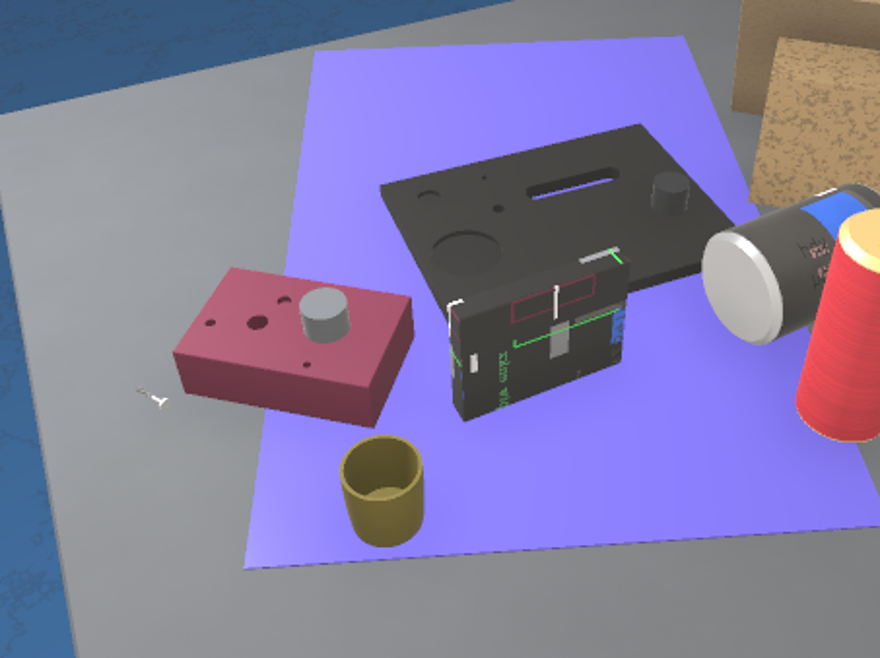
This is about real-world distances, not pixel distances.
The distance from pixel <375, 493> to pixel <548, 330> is 132 mm.
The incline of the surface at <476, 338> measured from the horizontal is 90 deg.
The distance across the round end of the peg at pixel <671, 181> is 25 mm.
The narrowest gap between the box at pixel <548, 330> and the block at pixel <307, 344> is 40 mm.
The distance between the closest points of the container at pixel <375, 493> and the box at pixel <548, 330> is 54 mm.
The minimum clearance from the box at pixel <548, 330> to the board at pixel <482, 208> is 40 mm.
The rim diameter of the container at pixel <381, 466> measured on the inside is 38 mm.
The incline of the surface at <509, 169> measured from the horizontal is 0 deg.
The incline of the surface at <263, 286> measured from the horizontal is 0 deg.
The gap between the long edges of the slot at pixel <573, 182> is 16 mm.
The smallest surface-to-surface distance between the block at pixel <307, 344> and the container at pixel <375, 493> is 41 mm.
